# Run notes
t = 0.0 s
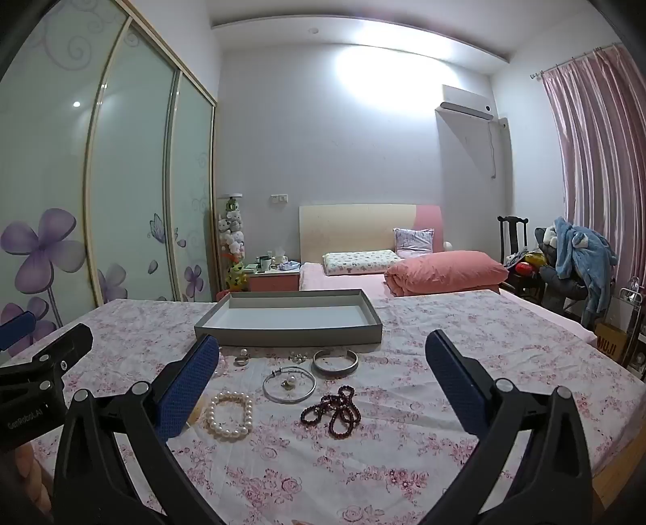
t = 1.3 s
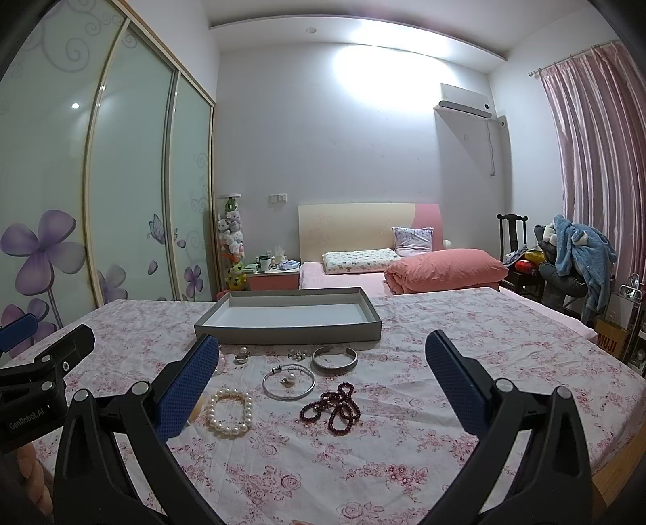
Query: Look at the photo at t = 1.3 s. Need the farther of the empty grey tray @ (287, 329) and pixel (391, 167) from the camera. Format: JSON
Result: {"answer": "pixel (391, 167)"}
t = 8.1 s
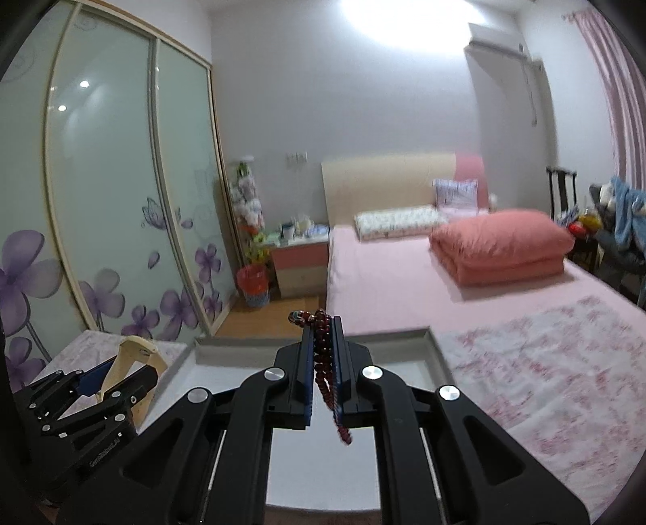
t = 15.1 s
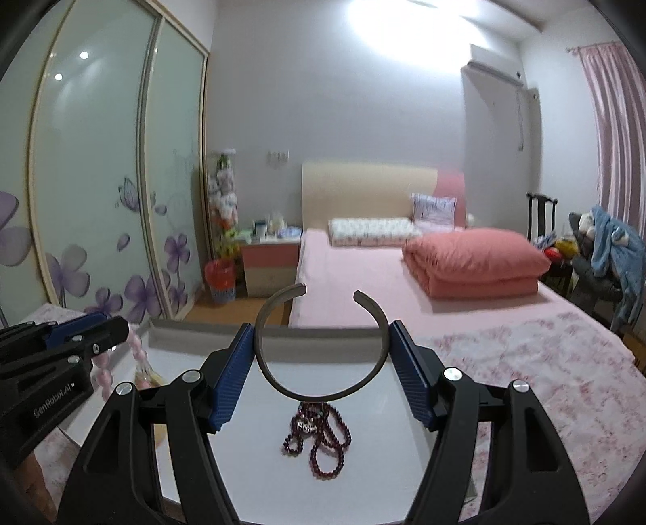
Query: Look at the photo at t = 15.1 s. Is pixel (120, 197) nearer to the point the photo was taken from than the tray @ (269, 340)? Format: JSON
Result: {"answer": false}
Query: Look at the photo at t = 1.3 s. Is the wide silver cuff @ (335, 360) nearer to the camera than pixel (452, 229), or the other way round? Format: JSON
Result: {"answer": "wide silver cuff @ (335, 360)"}
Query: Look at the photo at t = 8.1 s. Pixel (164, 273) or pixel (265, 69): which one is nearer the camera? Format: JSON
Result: {"answer": "pixel (164, 273)"}
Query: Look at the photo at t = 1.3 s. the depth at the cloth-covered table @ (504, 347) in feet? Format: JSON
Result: {"answer_ft": 1.0}
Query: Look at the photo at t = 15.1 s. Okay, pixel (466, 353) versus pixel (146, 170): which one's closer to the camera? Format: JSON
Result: {"answer": "pixel (466, 353)"}
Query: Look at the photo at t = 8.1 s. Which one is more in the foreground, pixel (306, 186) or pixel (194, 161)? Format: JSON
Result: {"answer": "pixel (194, 161)"}
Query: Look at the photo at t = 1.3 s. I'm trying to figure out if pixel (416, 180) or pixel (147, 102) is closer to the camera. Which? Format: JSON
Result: {"answer": "pixel (147, 102)"}
